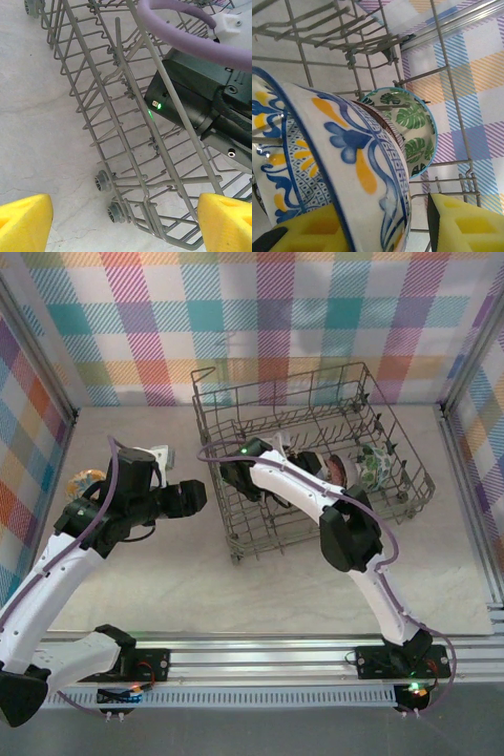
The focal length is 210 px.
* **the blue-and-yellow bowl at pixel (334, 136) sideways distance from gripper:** left by 20 mm
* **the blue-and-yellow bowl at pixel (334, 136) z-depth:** 63 mm
